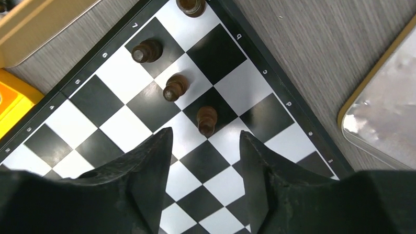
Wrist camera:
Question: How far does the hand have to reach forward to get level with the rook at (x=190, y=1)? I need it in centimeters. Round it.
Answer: 4 cm.

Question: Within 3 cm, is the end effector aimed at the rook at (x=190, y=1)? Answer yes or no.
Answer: No.

